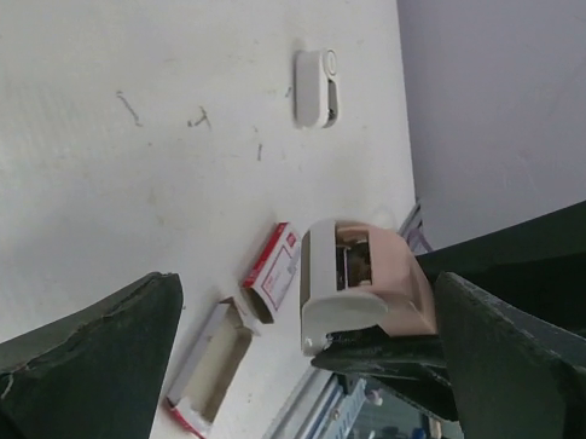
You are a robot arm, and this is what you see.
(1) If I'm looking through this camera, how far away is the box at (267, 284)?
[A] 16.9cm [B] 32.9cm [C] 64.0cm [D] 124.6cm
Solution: B
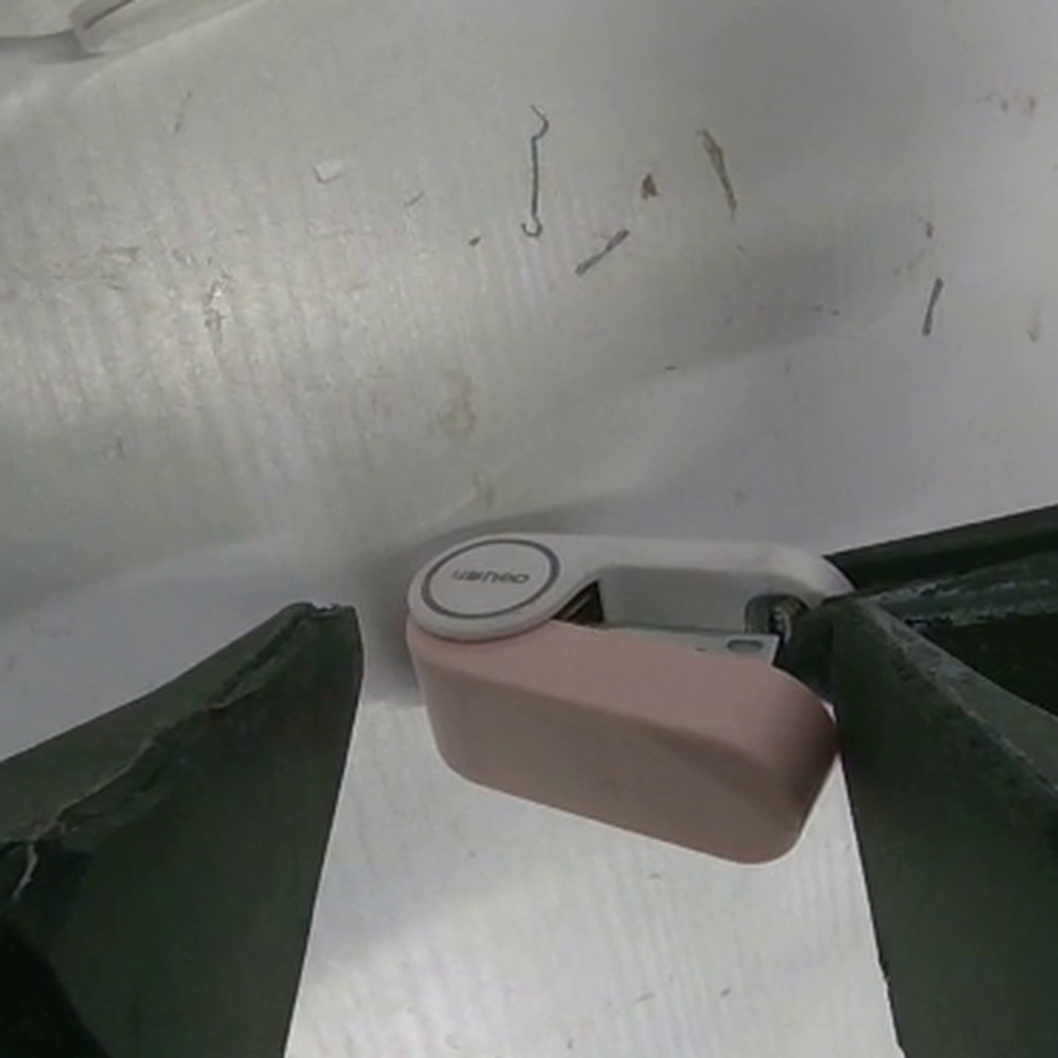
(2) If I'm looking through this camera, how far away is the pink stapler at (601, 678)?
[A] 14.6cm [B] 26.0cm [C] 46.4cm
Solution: A
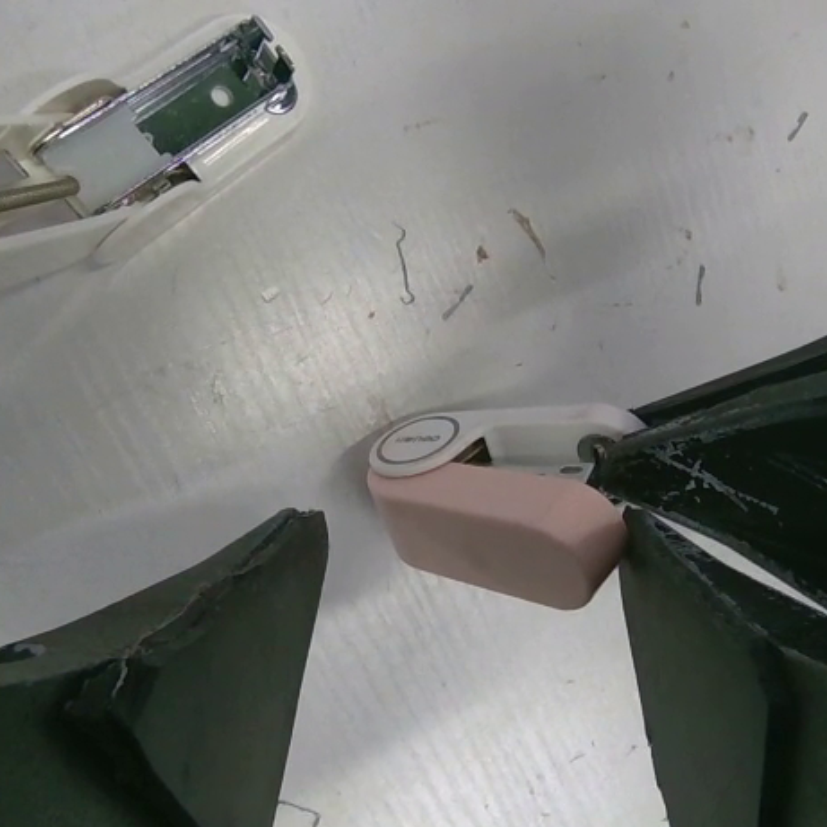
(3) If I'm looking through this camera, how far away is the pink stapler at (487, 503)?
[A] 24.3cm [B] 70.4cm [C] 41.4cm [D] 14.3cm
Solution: D
